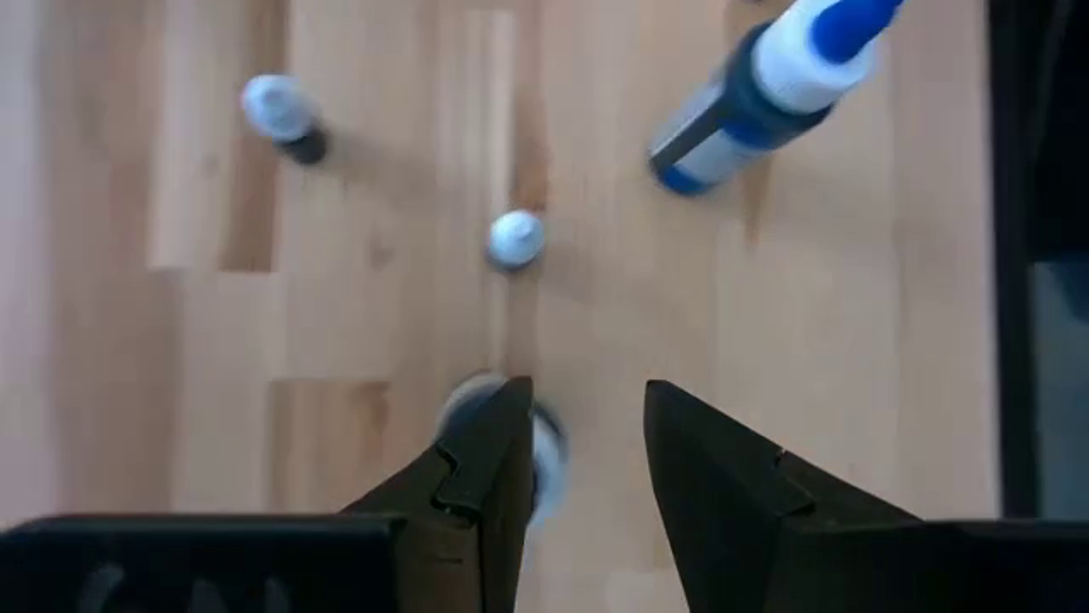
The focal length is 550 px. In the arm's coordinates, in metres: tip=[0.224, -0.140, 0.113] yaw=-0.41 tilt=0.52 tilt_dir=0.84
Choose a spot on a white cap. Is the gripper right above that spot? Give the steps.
White cap: pixel (274, 103)
Where the gripper would land: (524, 399)
Offset right in the image ≈ -0.086 m
Offset up in the image ≈ 0.092 m
Image right, in the arm's axes = (cos(yaw), sin(yaw)) = (cos(-0.41), sin(-0.41)) = (0.917, -0.399)
Image up, in the arm's axes = (-sin(yaw), cos(yaw)) = (0.399, 0.917)
Move = offset right * image right + offset up * image up = -0.086 * (0.917, -0.399) + 0.092 * (0.399, 0.917) = (-0.042, 0.119) m
Target = tip + move = (0.224, -0.140) + (-0.042, 0.119) = (0.182, -0.021) m
Length of the move = sqrt((-0.042)^2 + 0.119^2) = 0.126 m
Lined up (within 0.02 m)? 0.126 >= 0.02, so no
